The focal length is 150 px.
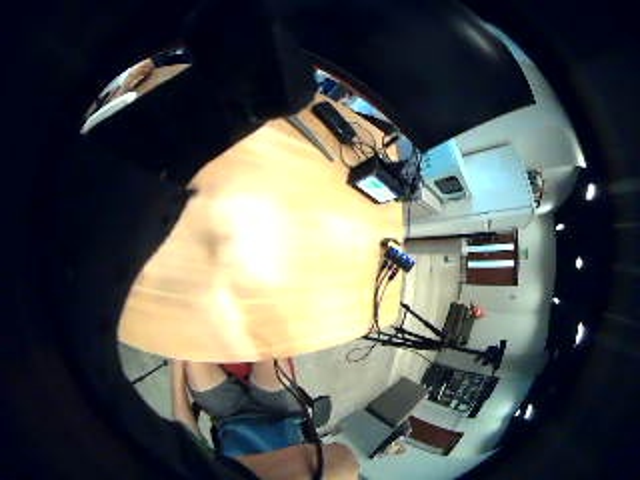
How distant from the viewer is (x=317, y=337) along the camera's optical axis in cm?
30.1

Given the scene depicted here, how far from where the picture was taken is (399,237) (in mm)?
489

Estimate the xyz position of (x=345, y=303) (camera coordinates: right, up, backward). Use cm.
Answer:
(5.0, -17.8, -35.0)

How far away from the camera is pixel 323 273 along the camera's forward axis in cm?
33.2

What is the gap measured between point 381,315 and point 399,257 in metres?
0.197

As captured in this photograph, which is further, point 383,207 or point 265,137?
point 383,207

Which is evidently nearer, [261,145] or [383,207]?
[261,145]

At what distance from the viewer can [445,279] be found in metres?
2.020

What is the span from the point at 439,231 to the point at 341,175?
1.196 meters

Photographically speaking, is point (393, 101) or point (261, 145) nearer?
point (393, 101)

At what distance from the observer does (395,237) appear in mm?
478

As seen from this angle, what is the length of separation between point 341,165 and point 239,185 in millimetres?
268

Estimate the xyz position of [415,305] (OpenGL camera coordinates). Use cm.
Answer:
(120.1, -98.6, -169.3)

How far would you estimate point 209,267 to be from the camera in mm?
223

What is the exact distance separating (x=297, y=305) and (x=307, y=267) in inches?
3.30

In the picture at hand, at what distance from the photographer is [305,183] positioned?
33.5 cm

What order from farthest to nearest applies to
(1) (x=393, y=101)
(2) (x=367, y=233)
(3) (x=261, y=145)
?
(2) (x=367, y=233)
(3) (x=261, y=145)
(1) (x=393, y=101)

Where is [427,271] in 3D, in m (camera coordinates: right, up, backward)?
(1.478, -0.578, -1.882)

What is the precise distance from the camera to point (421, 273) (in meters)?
1.828

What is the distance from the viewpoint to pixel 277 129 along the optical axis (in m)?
0.313

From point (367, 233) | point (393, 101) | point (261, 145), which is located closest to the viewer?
point (393, 101)

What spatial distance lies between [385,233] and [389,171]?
194 mm
